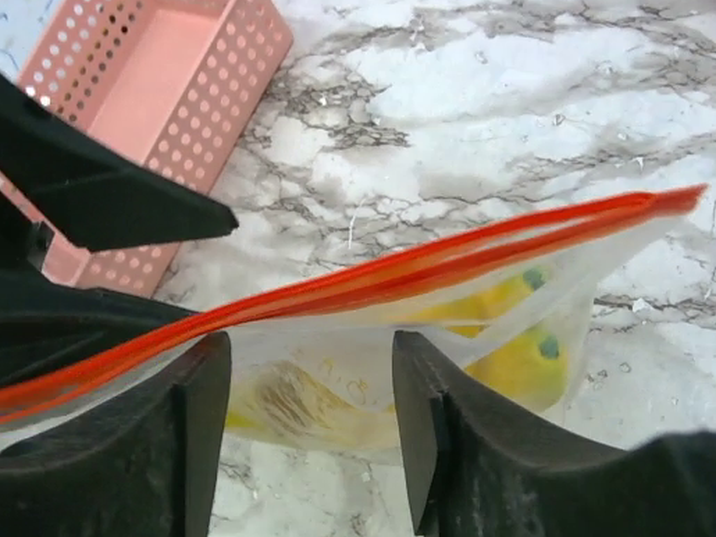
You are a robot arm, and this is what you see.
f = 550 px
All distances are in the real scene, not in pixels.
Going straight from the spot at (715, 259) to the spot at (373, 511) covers two hundred forty-seven millimetres.
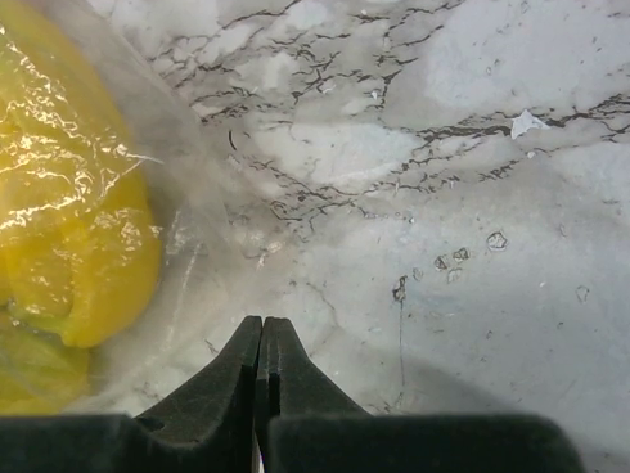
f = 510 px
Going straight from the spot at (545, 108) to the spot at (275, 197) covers one hundred five millimetres.
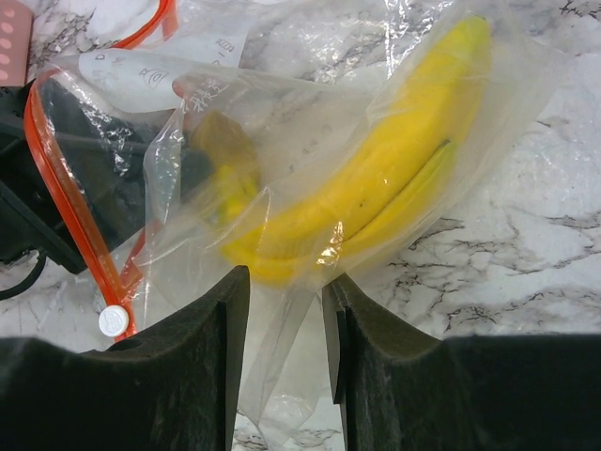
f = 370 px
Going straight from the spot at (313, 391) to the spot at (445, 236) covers one hundred twenty-eight millimetres.
